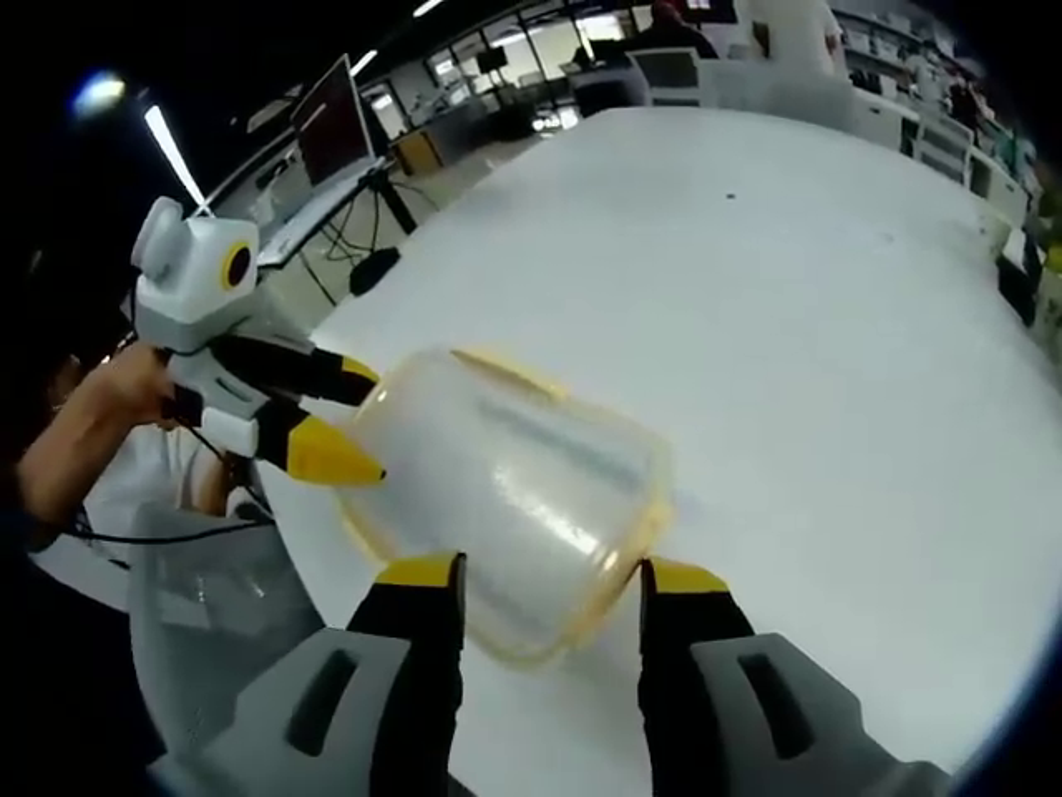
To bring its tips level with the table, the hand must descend 61 mm.
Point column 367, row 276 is 16 mm above the table.
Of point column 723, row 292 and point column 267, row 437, point column 723, row 292 is lower.
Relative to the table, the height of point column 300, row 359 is 115 mm.
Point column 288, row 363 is 119 mm above the table.
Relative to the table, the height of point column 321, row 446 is 108 mm.
